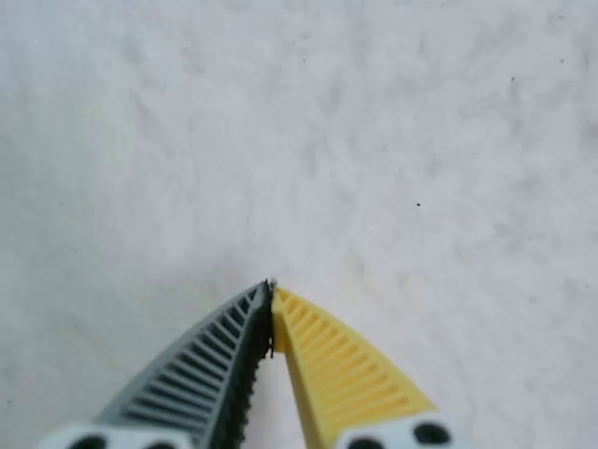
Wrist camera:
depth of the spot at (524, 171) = 15.2 cm
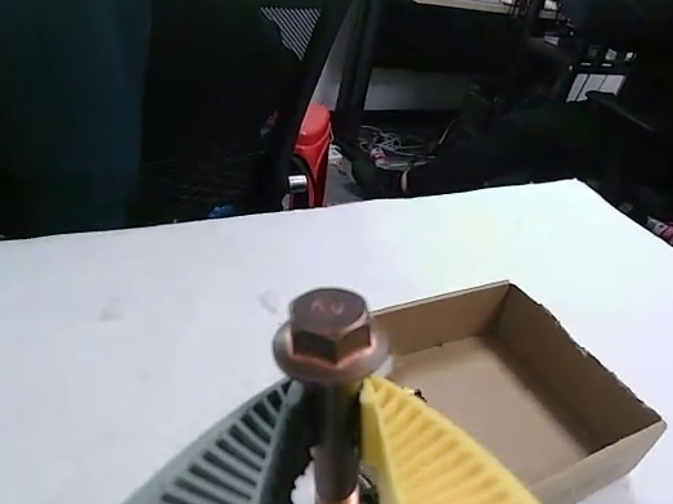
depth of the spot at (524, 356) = 43.9 cm
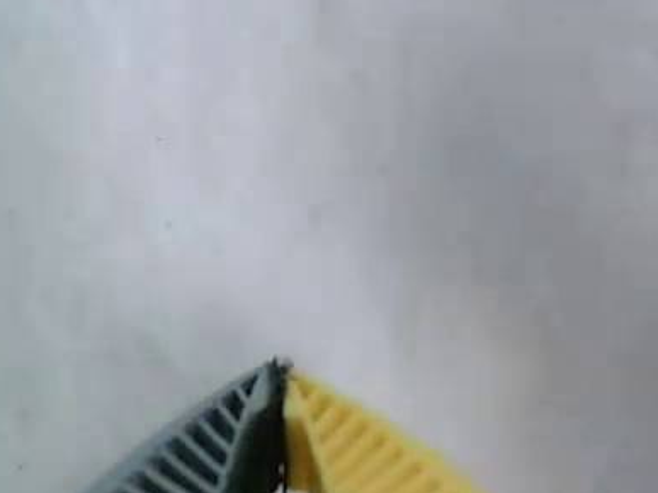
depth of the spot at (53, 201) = 16.8 cm
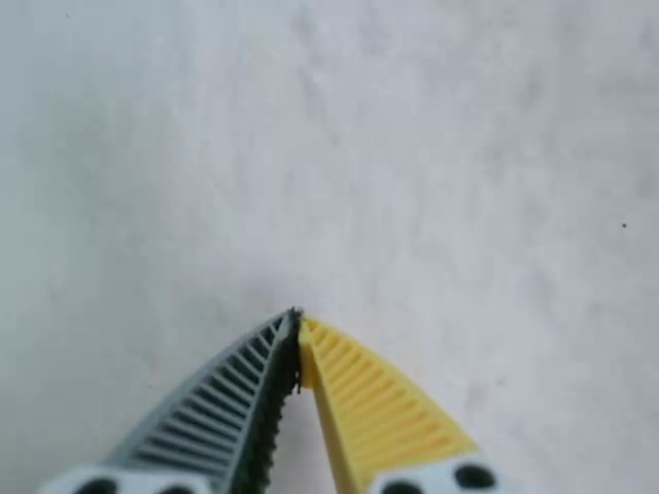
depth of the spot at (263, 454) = 9.0 cm
